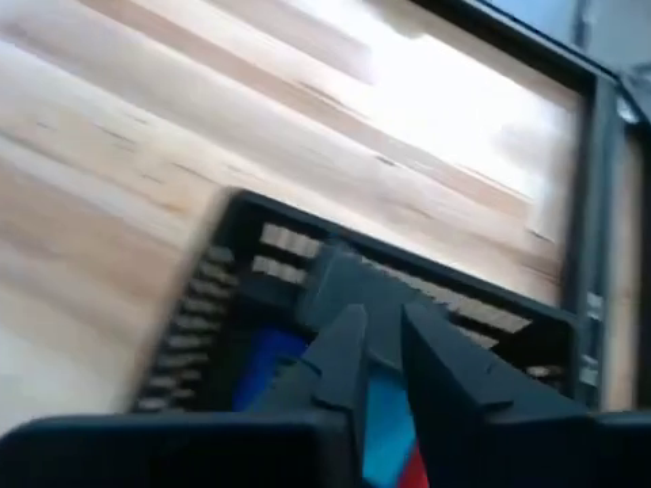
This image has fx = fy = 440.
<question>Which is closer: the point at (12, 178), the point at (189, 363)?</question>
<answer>the point at (189, 363)</answer>
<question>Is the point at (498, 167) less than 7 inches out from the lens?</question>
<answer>nope</answer>
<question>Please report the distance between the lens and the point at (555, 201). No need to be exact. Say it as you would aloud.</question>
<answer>eleven inches</answer>
